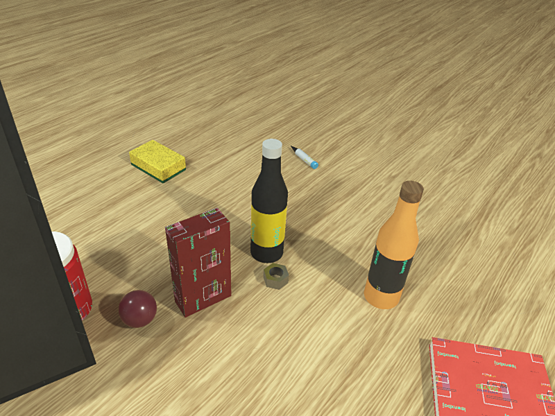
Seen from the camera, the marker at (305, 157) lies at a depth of 43 inches.
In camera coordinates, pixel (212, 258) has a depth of 29 inches.
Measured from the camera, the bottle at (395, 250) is 28 inches away.
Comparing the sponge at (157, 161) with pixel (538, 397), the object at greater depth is the sponge at (157, 161).
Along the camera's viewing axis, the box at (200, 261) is 28 inches out.
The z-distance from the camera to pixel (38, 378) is 21 inches.
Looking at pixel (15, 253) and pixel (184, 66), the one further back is pixel (184, 66).
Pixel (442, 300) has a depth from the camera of 32 inches.
